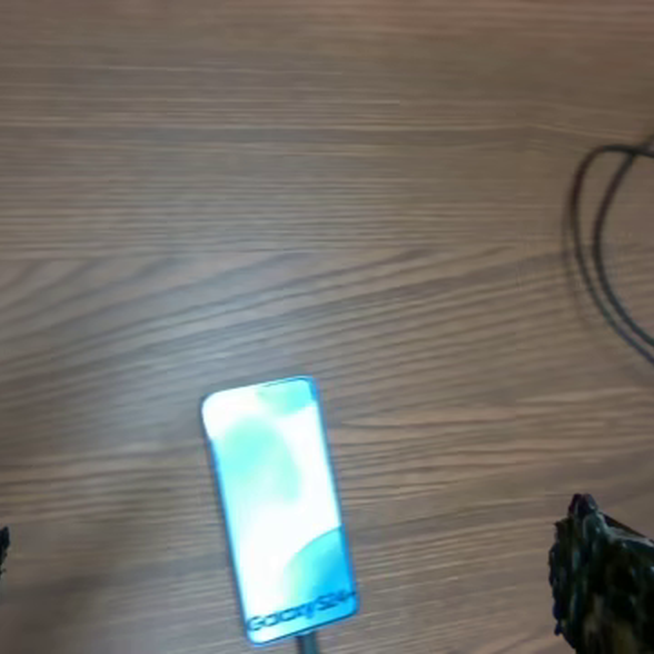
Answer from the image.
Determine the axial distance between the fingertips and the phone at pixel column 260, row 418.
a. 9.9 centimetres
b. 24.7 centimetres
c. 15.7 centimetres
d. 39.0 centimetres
b.

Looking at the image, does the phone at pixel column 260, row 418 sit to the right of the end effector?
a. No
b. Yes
a.

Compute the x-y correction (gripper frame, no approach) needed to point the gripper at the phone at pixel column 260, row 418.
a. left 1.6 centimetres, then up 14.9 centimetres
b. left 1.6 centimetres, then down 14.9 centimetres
b.

